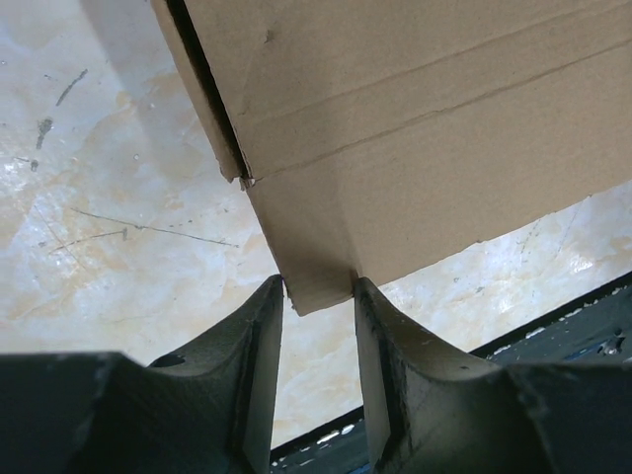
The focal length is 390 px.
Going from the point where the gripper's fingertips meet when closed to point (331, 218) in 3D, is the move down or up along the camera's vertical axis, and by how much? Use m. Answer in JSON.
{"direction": "up", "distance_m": 0.026}

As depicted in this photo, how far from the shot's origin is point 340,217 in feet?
0.448

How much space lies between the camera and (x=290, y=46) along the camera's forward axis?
11.2cm

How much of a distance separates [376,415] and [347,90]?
0.306 ft

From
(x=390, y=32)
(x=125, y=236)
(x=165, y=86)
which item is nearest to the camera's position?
(x=390, y=32)

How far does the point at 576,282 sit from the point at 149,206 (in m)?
0.347

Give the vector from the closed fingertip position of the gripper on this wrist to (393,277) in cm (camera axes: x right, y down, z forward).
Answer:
(2.8, -0.3, 0.3)

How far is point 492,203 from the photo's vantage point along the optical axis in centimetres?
15.1

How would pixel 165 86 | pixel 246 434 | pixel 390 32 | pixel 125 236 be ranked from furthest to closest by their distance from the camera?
1. pixel 125 236
2. pixel 165 86
3. pixel 390 32
4. pixel 246 434

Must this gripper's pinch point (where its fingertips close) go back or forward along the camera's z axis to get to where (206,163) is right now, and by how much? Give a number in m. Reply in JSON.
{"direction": "forward", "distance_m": 0.041}

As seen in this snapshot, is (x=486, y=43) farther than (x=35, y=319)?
No

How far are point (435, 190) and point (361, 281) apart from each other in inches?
1.71

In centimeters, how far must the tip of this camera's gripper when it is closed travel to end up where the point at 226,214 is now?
8.2

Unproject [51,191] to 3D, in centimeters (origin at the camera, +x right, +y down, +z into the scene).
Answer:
(-12.2, -2.1, 17.3)

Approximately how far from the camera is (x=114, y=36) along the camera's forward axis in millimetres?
155

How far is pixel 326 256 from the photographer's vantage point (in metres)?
0.142

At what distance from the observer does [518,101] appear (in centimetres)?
13.8

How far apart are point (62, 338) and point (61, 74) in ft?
0.442

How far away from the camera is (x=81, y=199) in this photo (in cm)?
17.9

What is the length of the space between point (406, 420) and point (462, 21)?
0.120m

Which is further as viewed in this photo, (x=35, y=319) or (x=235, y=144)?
(x=35, y=319)

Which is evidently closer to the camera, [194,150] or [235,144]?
[235,144]

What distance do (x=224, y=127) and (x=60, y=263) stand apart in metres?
0.126

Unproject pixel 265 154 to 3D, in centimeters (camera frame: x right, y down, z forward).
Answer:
(-1.8, -2.6, 12.3)

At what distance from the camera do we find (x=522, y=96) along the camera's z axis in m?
0.137

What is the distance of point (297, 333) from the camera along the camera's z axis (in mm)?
257

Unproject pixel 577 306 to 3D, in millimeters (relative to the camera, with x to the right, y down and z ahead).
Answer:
(237, 64, 353)
